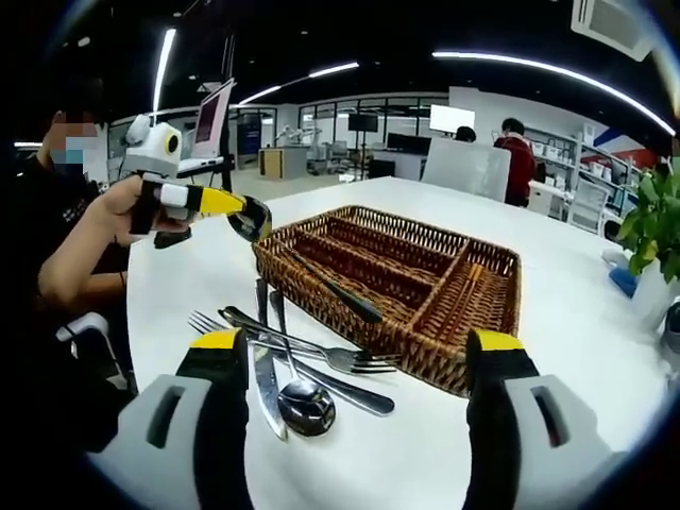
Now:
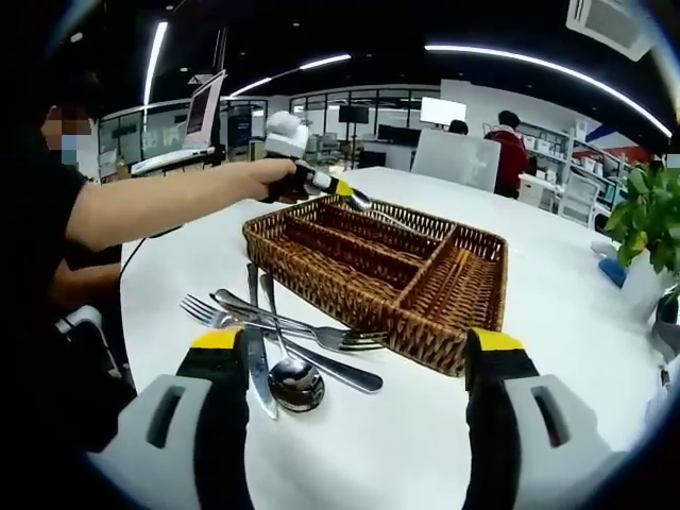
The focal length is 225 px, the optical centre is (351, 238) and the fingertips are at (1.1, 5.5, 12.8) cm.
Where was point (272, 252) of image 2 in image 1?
[282, 269]
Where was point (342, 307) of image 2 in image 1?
[354, 327]
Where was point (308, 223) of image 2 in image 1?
[319, 238]
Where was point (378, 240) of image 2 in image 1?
[390, 256]
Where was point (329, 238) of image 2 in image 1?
[341, 254]
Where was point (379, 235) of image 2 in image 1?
[392, 250]
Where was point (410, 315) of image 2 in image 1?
[424, 338]
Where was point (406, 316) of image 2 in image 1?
[420, 339]
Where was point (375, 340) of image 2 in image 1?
[388, 363]
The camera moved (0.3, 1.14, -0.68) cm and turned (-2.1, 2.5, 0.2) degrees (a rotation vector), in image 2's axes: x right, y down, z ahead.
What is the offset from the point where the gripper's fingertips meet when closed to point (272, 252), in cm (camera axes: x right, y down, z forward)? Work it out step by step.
Same point in image 1: (282, 269)
Lens distortion: small
Without the rotation = (282, 269) rotated by (2.1, -2.5, -0.2) degrees = (272, 261)
Disparity in y = 261 - 252 = 9 px, too small to triangulate
Depth ≈ 26.5 cm
Right of the camera ≈ -9.8 cm
Down from the camera ≈ 1.7 cm
Offset = (right, down, depth) - fingertips = (-9.8, 1.7, 26.5) - (1.1, 5.5, 12.8) = (-10.9, -3.8, 13.7) cm
Would closing now pinch that exact spot? no
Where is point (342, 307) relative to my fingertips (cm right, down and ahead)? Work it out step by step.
Same point in image 1: (354, 327)
Lens distortion: too large to triangulate
Depth ≈ 21.8 cm
Right of the camera ≈ -0.9 cm
Down from the camera ≈ 6.9 cm
Offset = (right, down, depth) - fingertips = (-0.9, 6.9, 21.8) - (1.1, 5.5, 12.8) = (-2.0, 1.4, 9.0) cm
Would closing now pinch that exact spot? no
